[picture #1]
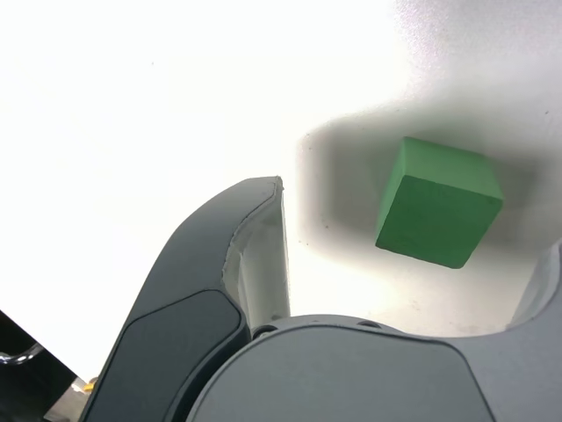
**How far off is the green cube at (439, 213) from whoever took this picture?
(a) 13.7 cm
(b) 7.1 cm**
(a)

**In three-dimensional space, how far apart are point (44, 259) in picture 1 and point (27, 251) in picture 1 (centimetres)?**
1.8 cm.

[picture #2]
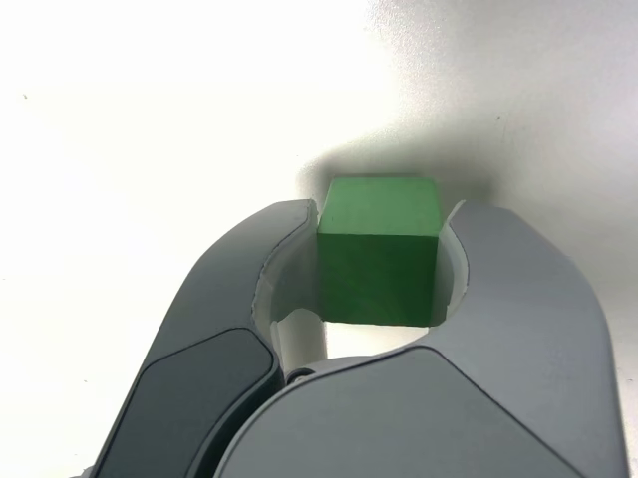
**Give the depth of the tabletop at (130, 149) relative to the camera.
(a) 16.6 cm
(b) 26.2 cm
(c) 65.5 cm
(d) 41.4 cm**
(a)

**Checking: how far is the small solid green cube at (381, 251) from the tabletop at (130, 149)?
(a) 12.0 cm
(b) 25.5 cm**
(a)

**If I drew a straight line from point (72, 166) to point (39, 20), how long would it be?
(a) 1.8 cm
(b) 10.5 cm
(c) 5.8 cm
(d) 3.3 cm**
(c)

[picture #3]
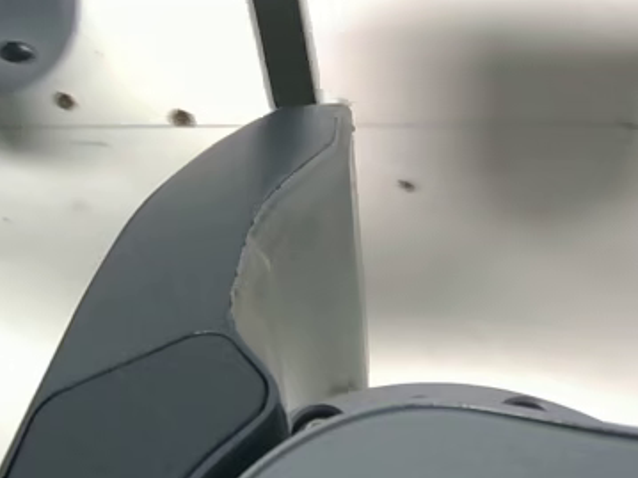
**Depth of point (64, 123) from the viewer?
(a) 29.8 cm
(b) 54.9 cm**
(a)

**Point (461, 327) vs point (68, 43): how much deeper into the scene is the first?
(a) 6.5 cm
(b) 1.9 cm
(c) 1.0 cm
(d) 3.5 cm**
(a)

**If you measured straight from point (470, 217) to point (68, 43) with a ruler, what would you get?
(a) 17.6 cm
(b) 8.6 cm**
(a)

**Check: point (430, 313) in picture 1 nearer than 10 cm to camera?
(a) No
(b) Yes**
(a)

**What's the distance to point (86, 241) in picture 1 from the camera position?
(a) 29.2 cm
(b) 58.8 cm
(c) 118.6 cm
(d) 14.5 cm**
(a)

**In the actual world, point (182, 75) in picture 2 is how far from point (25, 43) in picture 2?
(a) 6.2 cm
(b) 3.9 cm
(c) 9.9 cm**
(a)

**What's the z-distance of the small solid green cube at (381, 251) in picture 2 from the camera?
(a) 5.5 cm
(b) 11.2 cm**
(b)

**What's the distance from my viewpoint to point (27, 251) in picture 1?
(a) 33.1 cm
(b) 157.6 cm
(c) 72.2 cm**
(a)

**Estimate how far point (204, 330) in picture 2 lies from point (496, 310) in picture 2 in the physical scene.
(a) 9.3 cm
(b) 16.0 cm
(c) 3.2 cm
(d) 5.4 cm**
(d)

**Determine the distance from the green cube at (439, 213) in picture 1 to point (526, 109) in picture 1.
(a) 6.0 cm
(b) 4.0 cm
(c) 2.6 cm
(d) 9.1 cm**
(a)

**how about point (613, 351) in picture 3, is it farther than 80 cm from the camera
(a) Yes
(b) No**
(b)

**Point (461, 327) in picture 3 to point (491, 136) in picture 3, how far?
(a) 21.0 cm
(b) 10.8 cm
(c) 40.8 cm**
(b)

